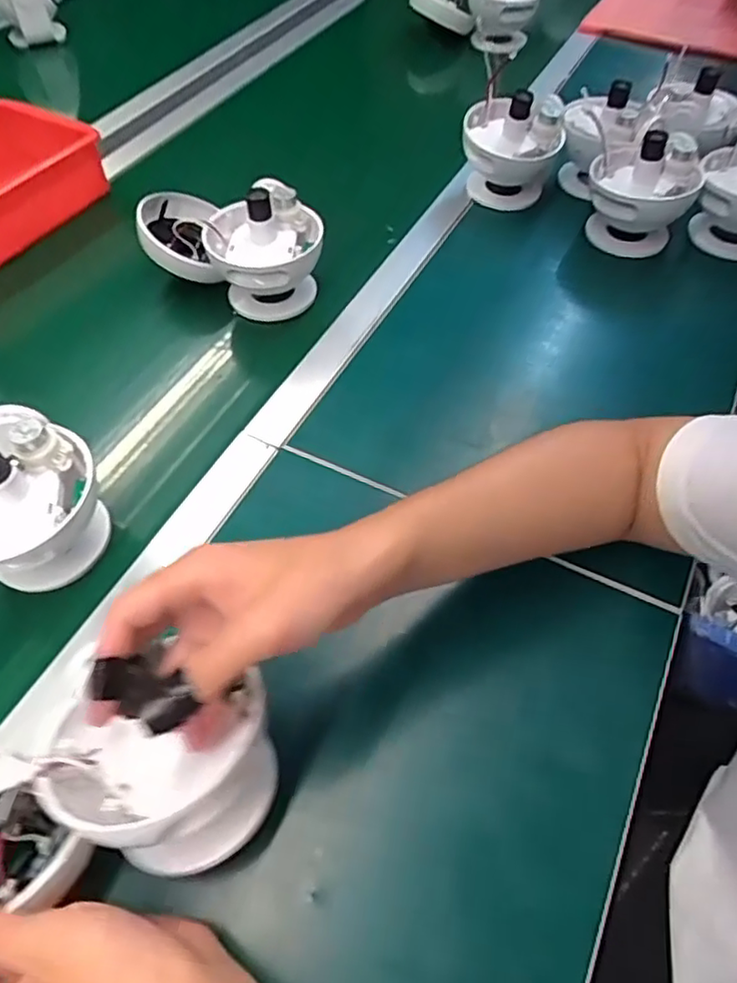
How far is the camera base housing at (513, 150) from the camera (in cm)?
78.2
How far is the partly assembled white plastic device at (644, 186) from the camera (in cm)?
72.5
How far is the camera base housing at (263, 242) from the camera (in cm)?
65.3
